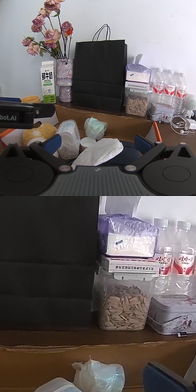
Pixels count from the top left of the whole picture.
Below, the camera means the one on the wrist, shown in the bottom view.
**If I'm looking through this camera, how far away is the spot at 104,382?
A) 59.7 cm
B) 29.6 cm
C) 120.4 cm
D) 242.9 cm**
B)

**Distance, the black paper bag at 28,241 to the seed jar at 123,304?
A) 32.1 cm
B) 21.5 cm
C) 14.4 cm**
B)

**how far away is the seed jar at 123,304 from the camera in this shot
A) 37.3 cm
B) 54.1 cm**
B)

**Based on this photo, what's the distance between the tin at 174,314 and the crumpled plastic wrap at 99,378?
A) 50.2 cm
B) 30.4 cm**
B)

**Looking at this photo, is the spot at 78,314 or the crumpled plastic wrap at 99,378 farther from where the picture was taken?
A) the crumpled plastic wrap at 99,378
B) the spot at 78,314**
B)

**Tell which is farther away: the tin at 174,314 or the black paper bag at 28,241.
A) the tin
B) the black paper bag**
A)

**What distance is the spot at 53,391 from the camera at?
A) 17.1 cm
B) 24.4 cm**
B)

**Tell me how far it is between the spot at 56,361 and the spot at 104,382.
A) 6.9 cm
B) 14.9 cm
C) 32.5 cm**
A)

